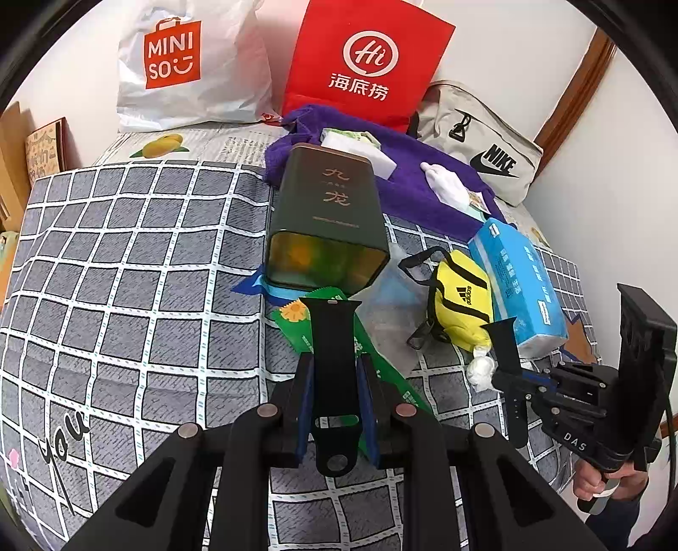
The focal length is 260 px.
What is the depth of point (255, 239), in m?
0.210
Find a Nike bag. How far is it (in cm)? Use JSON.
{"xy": [483, 144], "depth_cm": 38.2}
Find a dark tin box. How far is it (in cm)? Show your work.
Location: (326, 221)
Edges: (273, 211), (386, 233)
Size in pixels = sqrt((386 - 273)**2 + (233 - 211)**2) = 115 px
Actual size ~ 7.7 cm
Depth = focal length * actual size / size in pixels = 260 * 7.7 / 115 = 17.4 cm
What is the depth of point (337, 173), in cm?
19.2
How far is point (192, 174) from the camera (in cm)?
21.3
